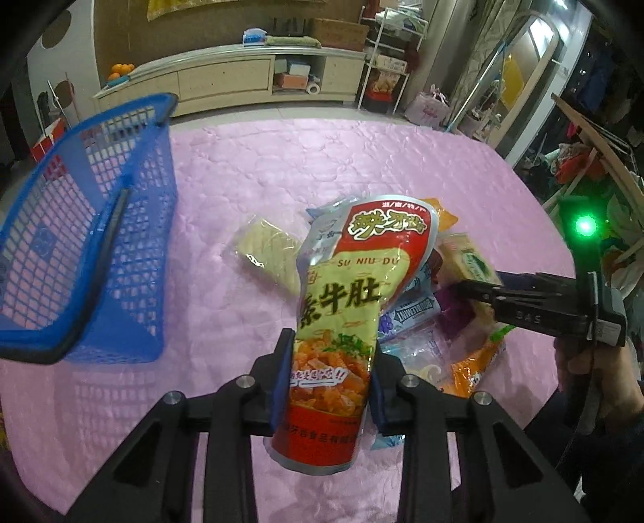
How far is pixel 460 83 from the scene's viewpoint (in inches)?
49.86

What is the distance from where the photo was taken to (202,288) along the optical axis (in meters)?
0.208

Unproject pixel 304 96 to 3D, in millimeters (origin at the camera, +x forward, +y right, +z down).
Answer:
(1296, -134, -1112)

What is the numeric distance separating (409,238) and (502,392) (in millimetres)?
236

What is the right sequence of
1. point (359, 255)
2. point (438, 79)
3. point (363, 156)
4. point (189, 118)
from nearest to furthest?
point (359, 255) < point (363, 156) < point (189, 118) < point (438, 79)

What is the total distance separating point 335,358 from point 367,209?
0.079 m

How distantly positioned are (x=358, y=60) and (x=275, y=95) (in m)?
0.590

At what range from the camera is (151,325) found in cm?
15.3

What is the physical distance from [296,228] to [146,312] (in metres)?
0.172

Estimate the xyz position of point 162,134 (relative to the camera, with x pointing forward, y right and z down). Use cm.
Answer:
(15.2, -13.9, -11.5)

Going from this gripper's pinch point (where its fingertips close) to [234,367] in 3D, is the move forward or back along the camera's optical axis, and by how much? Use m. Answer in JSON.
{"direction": "forward", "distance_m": 0.048}

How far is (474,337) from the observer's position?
22.8 cm

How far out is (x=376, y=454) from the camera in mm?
157

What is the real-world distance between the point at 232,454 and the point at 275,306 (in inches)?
6.67

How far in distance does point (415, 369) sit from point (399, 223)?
11.6 cm

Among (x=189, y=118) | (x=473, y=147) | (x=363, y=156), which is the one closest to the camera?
(x=363, y=156)

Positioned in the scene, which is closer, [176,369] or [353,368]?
[353,368]

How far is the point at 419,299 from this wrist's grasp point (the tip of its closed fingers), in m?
0.123

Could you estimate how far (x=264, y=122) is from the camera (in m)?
0.375

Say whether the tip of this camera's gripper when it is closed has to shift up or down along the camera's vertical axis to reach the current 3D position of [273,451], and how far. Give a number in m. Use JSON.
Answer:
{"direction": "down", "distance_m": 0.043}

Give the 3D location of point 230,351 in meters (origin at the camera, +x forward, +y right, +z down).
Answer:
(0.185, -0.078, 0.067)

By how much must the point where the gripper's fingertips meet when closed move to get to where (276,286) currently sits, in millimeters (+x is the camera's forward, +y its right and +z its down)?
(92, -45, -20)

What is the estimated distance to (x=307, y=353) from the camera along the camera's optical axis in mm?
95

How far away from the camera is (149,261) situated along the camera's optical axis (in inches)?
6.40

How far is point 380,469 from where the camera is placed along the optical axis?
15.0 centimetres

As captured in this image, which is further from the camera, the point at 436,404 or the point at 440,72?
the point at 440,72

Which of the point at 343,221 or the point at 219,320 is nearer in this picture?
the point at 343,221
